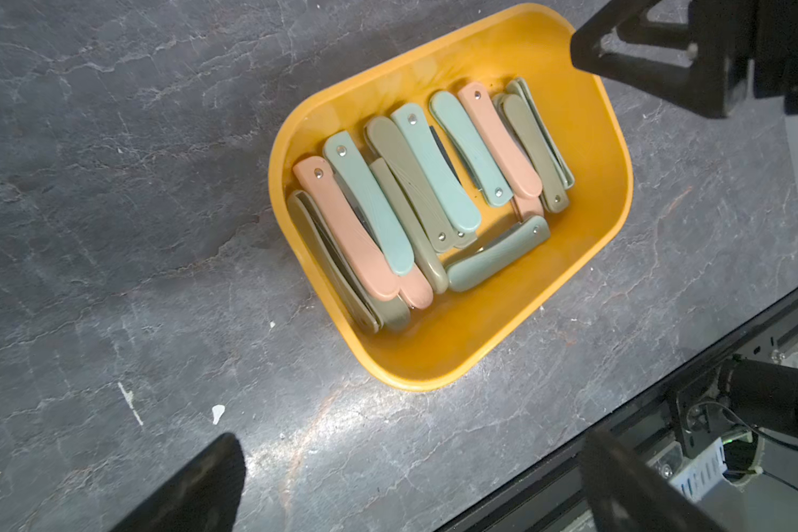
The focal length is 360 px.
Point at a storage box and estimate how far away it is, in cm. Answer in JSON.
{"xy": [516, 43], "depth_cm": 27.3}
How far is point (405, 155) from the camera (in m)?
0.245
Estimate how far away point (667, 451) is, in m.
0.360
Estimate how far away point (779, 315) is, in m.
0.457
